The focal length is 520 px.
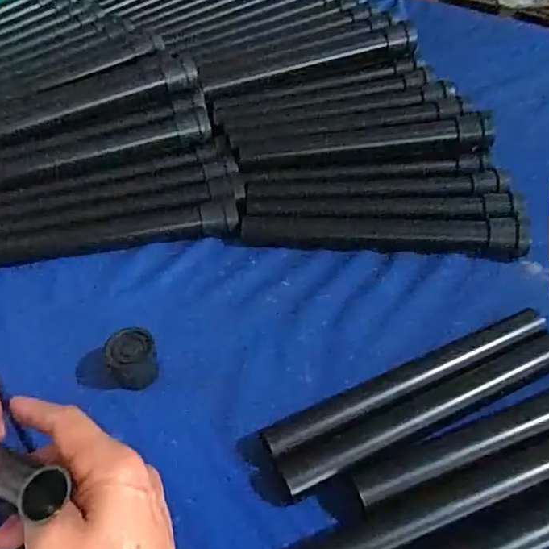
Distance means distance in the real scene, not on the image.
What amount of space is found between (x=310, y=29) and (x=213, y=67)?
0.13 meters

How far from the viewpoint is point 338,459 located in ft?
1.05

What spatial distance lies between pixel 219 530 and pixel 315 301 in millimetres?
191

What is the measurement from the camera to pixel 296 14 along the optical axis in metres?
0.67

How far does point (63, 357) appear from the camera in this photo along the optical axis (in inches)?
15.79

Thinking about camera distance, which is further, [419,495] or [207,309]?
[207,309]

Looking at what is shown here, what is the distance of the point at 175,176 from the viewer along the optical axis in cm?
52.7

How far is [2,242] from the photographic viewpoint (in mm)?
467

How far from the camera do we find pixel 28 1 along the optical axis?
0.71m

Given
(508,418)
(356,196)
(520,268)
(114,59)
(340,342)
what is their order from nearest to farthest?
(508,418)
(340,342)
(520,268)
(356,196)
(114,59)

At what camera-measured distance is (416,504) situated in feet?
0.98

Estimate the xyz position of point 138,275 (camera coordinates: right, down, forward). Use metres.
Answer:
(-0.120, 0.001, 0.458)

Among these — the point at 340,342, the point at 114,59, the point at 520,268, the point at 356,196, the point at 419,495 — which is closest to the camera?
the point at 419,495

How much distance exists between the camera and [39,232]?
0.48 metres

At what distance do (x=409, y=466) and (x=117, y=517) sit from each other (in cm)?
17.2

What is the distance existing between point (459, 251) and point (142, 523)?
338 millimetres

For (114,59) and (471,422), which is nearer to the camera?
(471,422)

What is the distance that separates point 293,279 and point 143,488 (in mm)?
237

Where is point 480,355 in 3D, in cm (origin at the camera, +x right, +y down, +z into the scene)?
(14.4, 5.7, 36.7)

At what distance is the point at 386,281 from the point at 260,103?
0.26 metres

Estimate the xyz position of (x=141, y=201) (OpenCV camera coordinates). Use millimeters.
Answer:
(-128, -71, 503)

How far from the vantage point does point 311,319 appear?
419mm

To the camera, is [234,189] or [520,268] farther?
[234,189]
